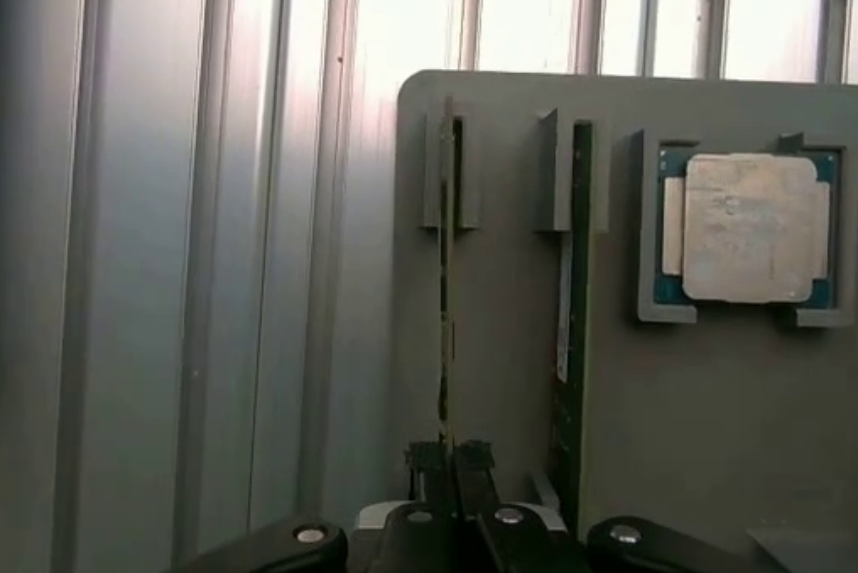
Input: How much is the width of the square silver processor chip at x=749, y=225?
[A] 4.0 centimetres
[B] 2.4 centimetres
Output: A
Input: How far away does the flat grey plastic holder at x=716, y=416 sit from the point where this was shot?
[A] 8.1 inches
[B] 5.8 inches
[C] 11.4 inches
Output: A
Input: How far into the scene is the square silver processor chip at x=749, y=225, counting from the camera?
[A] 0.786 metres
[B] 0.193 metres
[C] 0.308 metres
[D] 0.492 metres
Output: B
